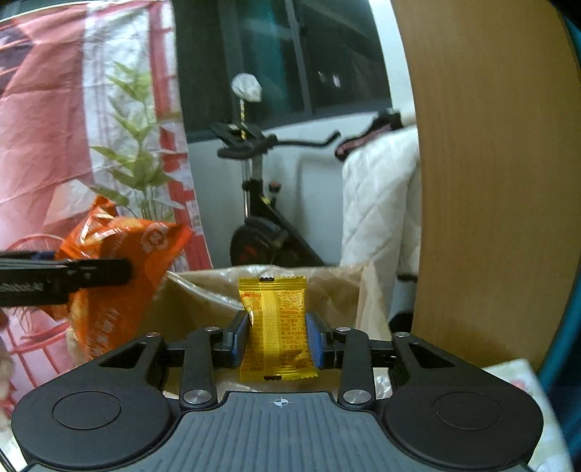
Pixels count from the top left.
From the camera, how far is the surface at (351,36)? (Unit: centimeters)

The camera sees the surface at (351,36) at a depth of 106.0 centimeters.

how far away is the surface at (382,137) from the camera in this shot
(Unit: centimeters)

The range from the camera to the surface at (382,137) is 65.1 centimeters.

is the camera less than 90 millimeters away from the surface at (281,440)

Yes

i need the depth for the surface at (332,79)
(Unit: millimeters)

The camera is separated from the surface at (332,79) by 1228 millimeters.

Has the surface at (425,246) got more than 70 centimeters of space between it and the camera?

No

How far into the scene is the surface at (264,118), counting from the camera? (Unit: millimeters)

In this image, the depth of the surface at (264,118) is roughly 1574 millimeters.

